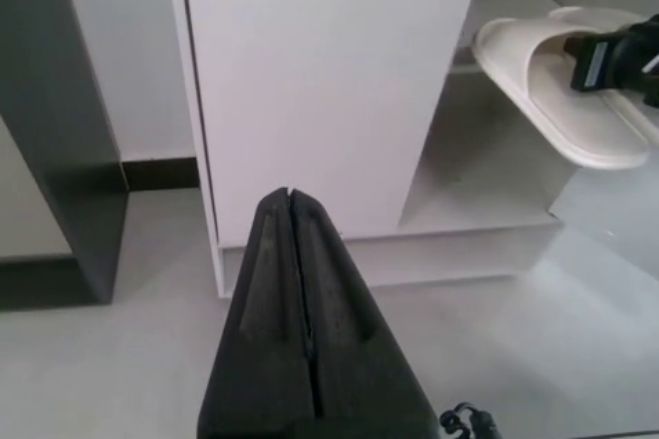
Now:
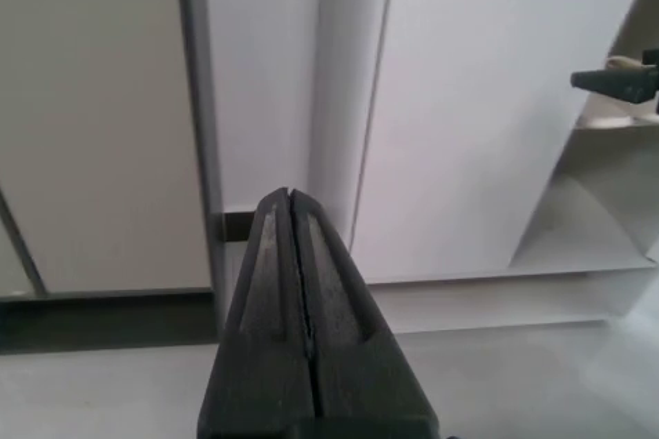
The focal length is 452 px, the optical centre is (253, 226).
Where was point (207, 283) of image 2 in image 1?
[68, 249]
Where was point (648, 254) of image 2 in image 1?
[551, 210]
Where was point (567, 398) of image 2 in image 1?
[455, 358]
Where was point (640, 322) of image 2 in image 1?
[545, 276]
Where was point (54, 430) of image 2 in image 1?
out of view
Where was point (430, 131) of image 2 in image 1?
[273, 83]
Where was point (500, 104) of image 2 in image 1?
[352, 49]
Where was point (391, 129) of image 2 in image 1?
[225, 81]
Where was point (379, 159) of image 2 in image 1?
[220, 116]
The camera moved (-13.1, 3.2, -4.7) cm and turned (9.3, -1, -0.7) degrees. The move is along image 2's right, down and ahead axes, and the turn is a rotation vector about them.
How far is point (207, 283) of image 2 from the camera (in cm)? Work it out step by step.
In image 1: (68, 249)
Lens distortion: small
Without the rotation = (68, 249) rotated by (-9.3, 1, 0.7) degrees = (73, 321)
Disparity in x = 73 − 207 = -134 px
Pixels from centre = 73 − 253 = -180 px
Depth = (focal length × move right − pixels from centre × move ahead) ÷ disparity = (452 × (-13.1) − (-180) × (-4.7)) ÷ (-134) = (-5921.2 − 846) ÷ (-134) = -6767.2 ÷ (-134) = 50.5 cm
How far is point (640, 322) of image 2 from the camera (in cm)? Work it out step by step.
In image 1: (545, 276)
Lens distortion: small
Without the rotation = (545, 276) rotated by (-9.3, 1, 0.7) degrees = (565, 357)
Disparity in x = 565 − 640 = -75 px
Pixels from centre = 565 − 253 = 312 px
Depth = (focal length × move right − pixels from centre × move ahead) ÷ disparity = (452 × (-13.1) − 312 × (-4.7)) ÷ (-75) = (-5921.2 − (-1466.4)) ÷ (-75) = -4454.8 ÷ (-75) = 59.4 cm
